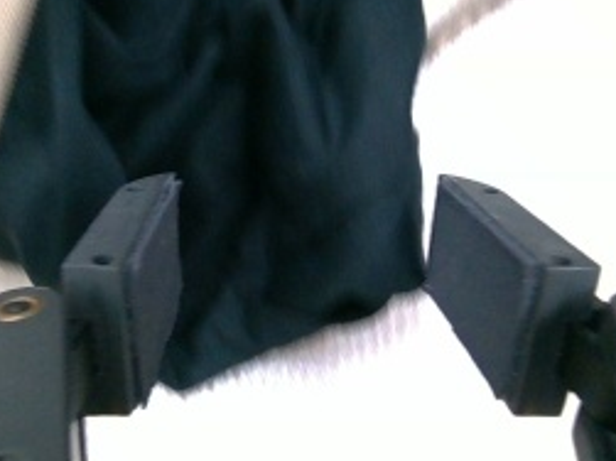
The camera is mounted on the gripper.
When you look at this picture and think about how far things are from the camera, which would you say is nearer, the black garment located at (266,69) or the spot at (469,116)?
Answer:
black garment located at (266,69)
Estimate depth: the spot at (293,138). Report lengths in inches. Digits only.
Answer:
4.4
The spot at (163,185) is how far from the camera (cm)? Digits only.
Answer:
9.2
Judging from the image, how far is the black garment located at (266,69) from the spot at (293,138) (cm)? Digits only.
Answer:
1.6
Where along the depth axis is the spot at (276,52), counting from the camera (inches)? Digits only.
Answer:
4.3
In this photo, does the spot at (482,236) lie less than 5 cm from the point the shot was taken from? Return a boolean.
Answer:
false
